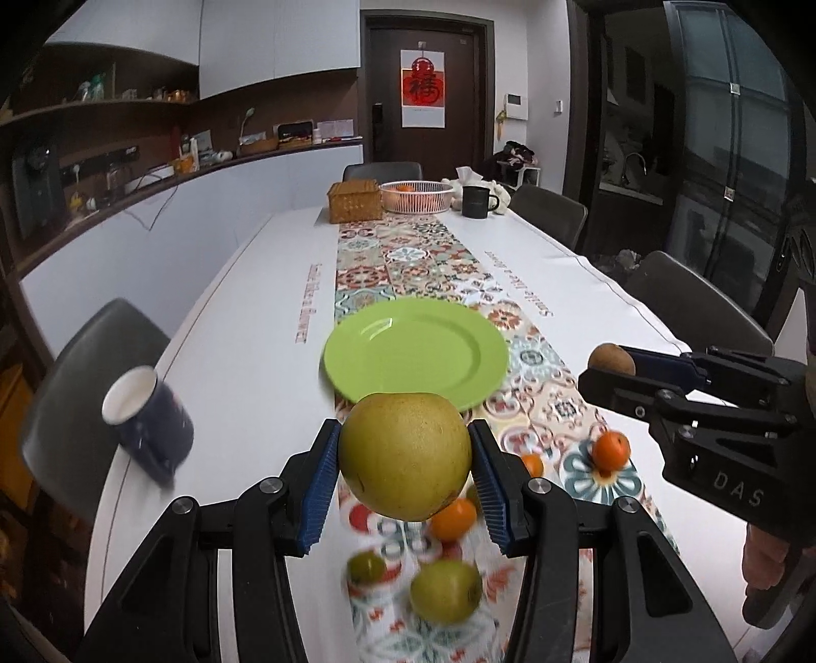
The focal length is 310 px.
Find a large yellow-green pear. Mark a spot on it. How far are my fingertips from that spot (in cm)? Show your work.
Where the fingertips would meet: at (403, 428), depth ≈ 13.1 cm
Large yellow-green pear: at (406, 454), depth ≈ 8.8 cm
Forward = object depth - fingertip depth = 8.8 - 13.1 = -4.3 cm
Right of the fingertips ≈ 0.1 cm
Down from the fingertips ≈ -0.3 cm
Straight-line distance = √(forward² + right² + down²) = √((-4.3)² + 0.1² + (-0.3)²) = 4.3 cm
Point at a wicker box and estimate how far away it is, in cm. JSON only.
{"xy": [356, 202], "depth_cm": 82.6}
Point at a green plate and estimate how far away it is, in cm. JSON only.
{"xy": [416, 352], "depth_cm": 38.1}
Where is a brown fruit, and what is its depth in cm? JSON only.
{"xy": [611, 360], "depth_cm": 12.9}
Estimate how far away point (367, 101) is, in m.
1.646
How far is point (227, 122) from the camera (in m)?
1.463
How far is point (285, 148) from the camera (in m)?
1.531
